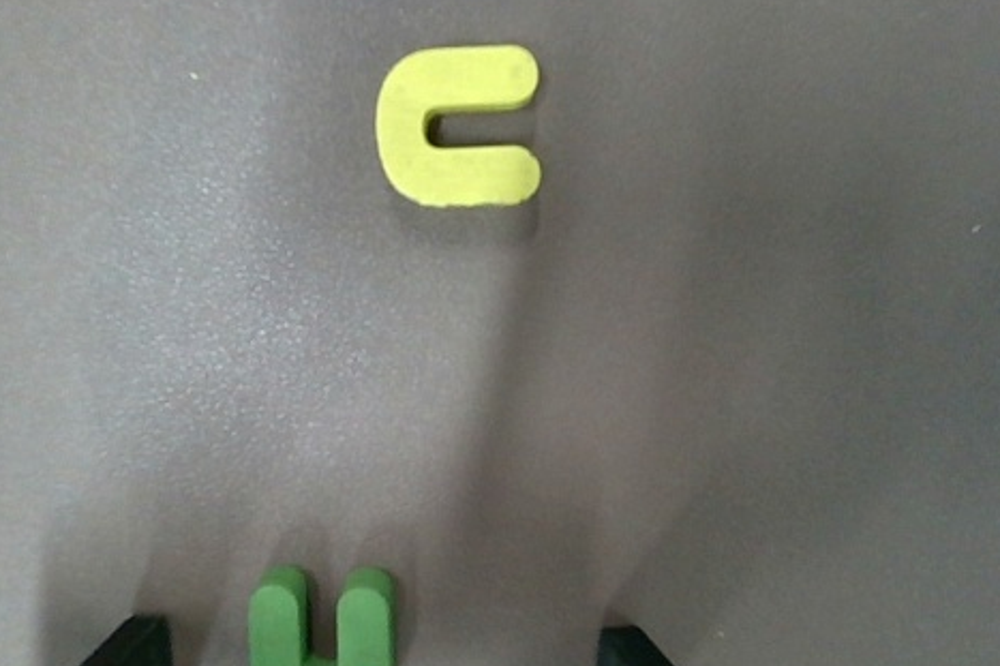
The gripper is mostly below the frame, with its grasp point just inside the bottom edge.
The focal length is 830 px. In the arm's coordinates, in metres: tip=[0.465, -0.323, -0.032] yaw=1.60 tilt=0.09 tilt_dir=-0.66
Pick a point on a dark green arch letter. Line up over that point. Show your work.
Dark green arch letter: pixel (367, 654)
Where the gripper would land: (387, 637)
Gap right in the picture: about 0.000 m
Gap up in the picture: about 0.013 m (measured in the arm's xy plane; from this camera angle, the point appears below the landing spot)
Picture right, in the arm's axes = (cos(yaw), sin(yaw)) = (cos(1.60), sin(1.60)) = (-0.029, 1.000)
Picture up, in the arm's axes = (-sin(yaw), cos(yaw)) = (-1.000, -0.029)
Move = gap right * picture right + gap up * picture up = 0.000 * (-0.029, 1.000) + 0.013 * (-1.000, -0.029) = (-0.013, 0.000) m
New position = tip + move = (0.465, -0.323) + (-0.013, 0.000) = (0.452, -0.323) m
Distance to move = sqrt((-0.013)^2 + 0.000^2) = 0.013 m
Lined up before moving (within 0.02 m)? 0.013 < 0.02, so yes
